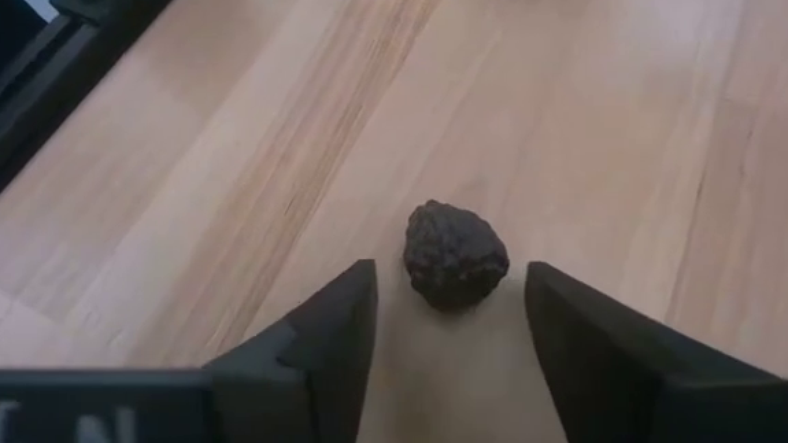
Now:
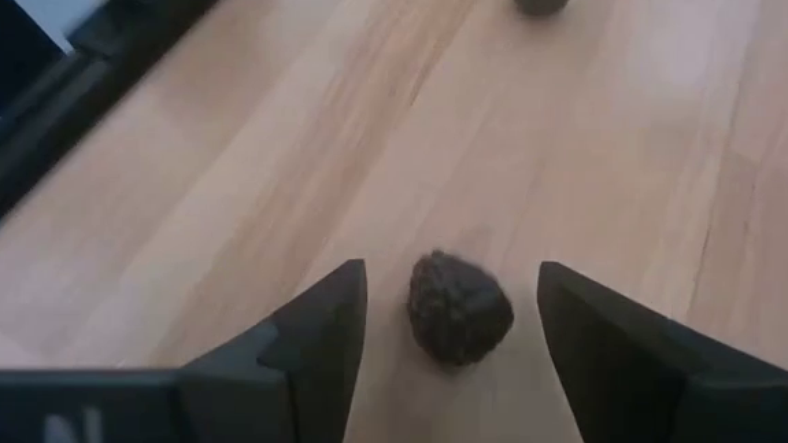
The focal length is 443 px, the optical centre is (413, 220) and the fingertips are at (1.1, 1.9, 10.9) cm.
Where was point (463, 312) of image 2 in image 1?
[458, 256]
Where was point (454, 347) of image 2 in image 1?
[450, 294]
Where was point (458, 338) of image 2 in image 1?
[454, 281]
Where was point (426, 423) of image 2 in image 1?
[426, 368]
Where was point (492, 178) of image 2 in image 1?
[487, 132]
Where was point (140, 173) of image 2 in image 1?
[134, 138]
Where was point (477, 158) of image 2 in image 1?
[472, 112]
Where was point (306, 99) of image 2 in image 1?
[297, 56]
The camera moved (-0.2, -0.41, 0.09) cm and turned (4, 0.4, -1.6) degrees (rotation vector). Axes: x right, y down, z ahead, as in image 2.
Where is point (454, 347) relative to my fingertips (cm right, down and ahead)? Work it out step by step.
In image 1: (450, 294)
Lens distortion: small
Without the rotation = (450, 294) rotated by (-4, -0.4, 1.6) degrees = (445, 327)
Disparity in y = 327 − 347 = -20 px
Pixels from centre = 327 − 220 = 107 px
Depth = (focal length × move down − pixels from centre × move ahead) ÷ disparity = (443 × (-0.41) − 107 × 0.09) ÷ (-20) = (-181.63 − 9.63) ÷ (-20) = -191.26 ÷ (-20) = 9.6 cm
Right of the camera = (x − centre x) × depth ÷ focal length = (454 − 413) × 9.6 ÷ 443 = 0.9 cm
Down from the camera = (y − centre y) × depth ÷ focal length = (347 − 220) × 9.6 ÷ 443 = 2.8 cm
From the fingertips = (right, down, depth) − fingertips = (0.9, 2.8, 9.6) − (1.1, 1.9, 10.9) = (-0.2, 0.9, -1.3) cm
Would the fingertips close on that exact spot? yes
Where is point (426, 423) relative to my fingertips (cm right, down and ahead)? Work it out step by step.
In image 1: (426, 368)
Lens distortion: small
Without the rotation = (426, 368) rotated by (-4, -0.4, 1.6) degrees = (419, 404)
Disparity in y = 404 − 423 = -19 px
Pixels from centre = 404 − 220 = 184 px
Depth = (focal length × move down − pixels from centre × move ahead) ÷ disparity = (443 × (-0.41) − 184 × 0.09) ÷ (-19) = (-181.63 − 16.56) ÷ (-19) = -198.19 ÷ (-19) = 10.4 cm
Right of the camera = (x − centre x) × depth ÷ focal length = (426 − 413) × 10.4 ÷ 443 = 0.3 cm
Down from the camera = (y − centre y) × depth ÷ focal length = (423 − 220) × 10.4 ÷ 443 = 4.8 cm
From the fingertips = (right, down, depth) − fingertips = (0.3, 4.8, 10.4) − (1.1, 1.9, 10.9) = (-0.8, 2.9, -0.5) cm
Would the fingertips close on that exact spot? no
